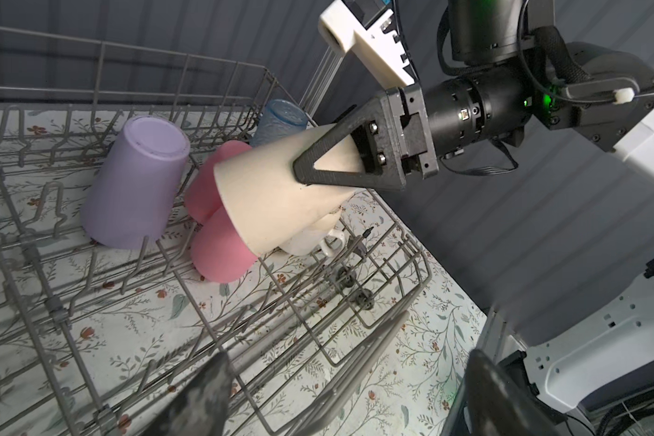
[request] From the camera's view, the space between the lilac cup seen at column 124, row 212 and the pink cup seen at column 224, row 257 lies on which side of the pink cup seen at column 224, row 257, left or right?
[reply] Left.
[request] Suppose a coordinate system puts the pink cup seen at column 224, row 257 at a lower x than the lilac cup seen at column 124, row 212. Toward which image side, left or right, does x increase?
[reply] Left.
